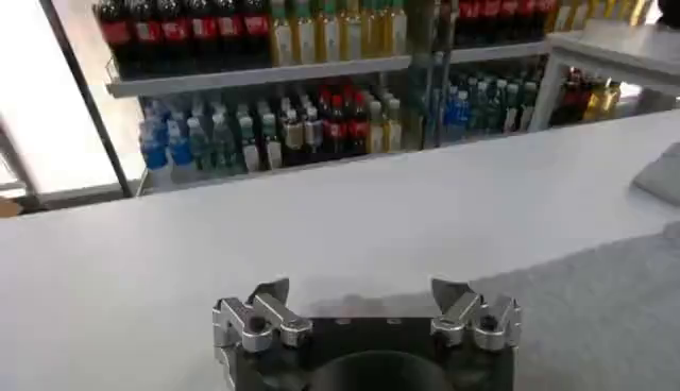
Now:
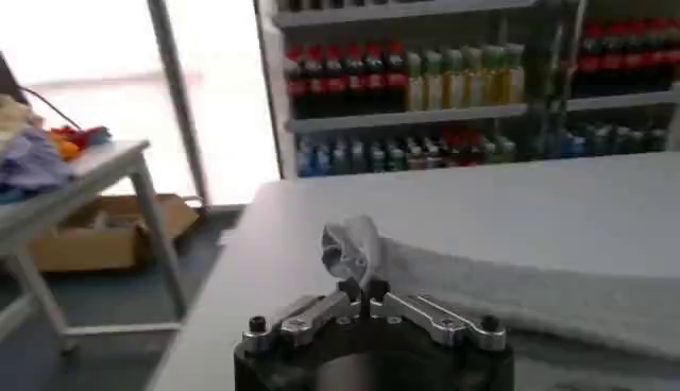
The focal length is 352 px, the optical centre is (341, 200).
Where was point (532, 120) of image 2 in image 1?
[416, 72]
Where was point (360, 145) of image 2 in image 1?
[222, 109]
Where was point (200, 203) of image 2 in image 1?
[23, 191]
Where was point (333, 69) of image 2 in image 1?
[166, 9]
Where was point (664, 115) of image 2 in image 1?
[535, 63]
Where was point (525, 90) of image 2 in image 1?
[407, 39]
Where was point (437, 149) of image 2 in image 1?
[316, 112]
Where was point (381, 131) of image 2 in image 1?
[247, 90]
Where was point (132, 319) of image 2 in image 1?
out of view
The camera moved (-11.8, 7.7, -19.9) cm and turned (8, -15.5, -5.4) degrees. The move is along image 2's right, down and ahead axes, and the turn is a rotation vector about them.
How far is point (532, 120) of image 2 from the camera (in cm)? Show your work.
Match in image 1: (416, 72)
Lens distortion: small
Without the rotation = (416, 72) rotated by (-8, 15.5, 5.4) degrees = (530, 128)
Parallax in y = 128 - 120 = 8 px, too small to triangulate
Estimated depth ≈ 126.9 cm
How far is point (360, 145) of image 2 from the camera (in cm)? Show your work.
Match in image 1: (222, 109)
Lens distortion: small
Without the rotation = (222, 109) rotated by (-8, 15.5, 5.4) degrees = (329, 158)
Parallax in x = 329 - 360 = -31 px
Pixels from centre = 329 - 341 = -12 px
Depth = (focal length × move right - pixels from centre × move ahead) / parallax = (352 × (-11.8) - (-12) × (-19.9)) / (-31) = (-4153.6 - 238.8) / (-31) = -4392.4 / (-31) = 141.7 cm
